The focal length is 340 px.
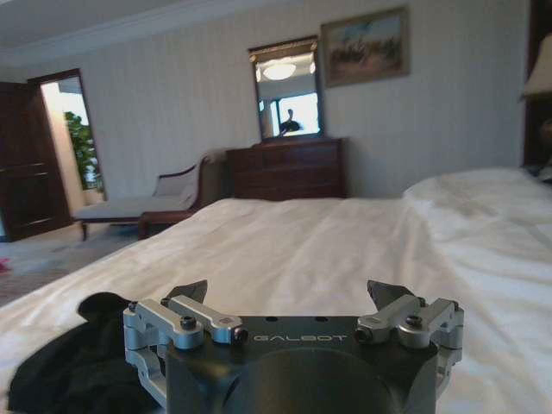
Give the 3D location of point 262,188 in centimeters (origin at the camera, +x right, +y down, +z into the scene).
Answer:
(-9.8, -21.1, 337.7)

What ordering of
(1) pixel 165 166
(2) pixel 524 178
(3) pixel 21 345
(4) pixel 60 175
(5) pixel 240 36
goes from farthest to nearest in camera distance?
1. (4) pixel 60 175
2. (1) pixel 165 166
3. (5) pixel 240 36
4. (2) pixel 524 178
5. (3) pixel 21 345

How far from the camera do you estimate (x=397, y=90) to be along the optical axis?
10.672 feet

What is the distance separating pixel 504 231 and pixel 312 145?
8.238 feet

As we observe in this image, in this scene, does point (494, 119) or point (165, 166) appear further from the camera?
point (165, 166)

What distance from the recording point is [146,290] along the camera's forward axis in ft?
2.65

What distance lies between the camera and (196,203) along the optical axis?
331.4cm

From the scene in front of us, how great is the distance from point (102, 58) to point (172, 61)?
3.298 ft

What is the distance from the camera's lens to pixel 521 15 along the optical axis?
2837mm

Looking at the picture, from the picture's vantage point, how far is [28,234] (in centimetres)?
445.6

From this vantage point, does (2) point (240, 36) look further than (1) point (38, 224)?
No

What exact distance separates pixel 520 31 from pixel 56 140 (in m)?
5.65

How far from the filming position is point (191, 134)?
4.01 metres

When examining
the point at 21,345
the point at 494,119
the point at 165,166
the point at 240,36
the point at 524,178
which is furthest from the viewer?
the point at 165,166

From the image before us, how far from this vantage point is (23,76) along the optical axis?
4.57 meters

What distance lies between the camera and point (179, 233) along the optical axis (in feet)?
4.34

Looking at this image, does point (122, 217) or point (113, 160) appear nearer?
point (122, 217)

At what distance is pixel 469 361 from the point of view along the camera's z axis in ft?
1.52

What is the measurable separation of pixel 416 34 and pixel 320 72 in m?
0.93

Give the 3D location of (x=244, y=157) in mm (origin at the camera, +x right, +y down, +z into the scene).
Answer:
(-277, -518, 3357)

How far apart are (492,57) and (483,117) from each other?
51.6cm

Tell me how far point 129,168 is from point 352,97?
2.91 metres

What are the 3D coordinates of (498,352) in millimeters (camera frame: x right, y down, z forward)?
(317, 201, 471)
